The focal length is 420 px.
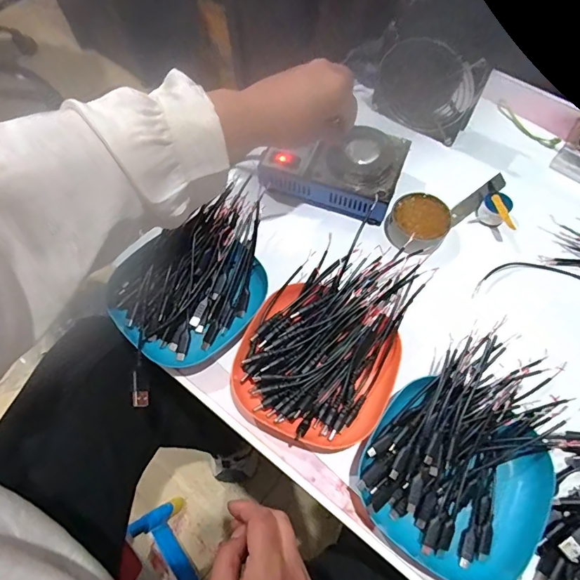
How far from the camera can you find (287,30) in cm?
75.3

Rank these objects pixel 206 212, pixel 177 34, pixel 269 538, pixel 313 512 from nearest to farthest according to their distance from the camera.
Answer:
pixel 269 538 < pixel 206 212 < pixel 313 512 < pixel 177 34

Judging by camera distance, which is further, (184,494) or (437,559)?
(184,494)

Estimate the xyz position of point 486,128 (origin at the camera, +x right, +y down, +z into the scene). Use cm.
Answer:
(25.2, -20.6, 54.2)

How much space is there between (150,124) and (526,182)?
17.01 inches

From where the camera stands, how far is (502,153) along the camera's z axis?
52.8cm

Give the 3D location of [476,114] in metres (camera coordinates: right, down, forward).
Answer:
(0.240, -0.227, 0.546)

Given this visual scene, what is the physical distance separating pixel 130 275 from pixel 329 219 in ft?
0.742

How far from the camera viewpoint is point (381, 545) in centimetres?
34.1

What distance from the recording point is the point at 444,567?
32.5 cm

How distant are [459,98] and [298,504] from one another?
2.437 feet

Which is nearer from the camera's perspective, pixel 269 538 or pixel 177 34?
pixel 269 538

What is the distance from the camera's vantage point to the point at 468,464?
35.4 cm

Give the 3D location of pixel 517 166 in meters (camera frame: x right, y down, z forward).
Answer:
(0.279, -0.152, 0.518)

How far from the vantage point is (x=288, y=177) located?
1.533ft

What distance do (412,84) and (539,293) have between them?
0.953 feet

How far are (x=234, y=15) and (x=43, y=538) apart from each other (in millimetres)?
984

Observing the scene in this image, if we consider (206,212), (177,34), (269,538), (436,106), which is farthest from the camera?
(177,34)

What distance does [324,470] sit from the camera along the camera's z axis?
1.200 ft

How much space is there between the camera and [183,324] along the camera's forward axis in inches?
16.17

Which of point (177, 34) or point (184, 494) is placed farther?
point (177, 34)

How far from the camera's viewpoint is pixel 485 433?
352mm

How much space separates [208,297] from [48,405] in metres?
0.199
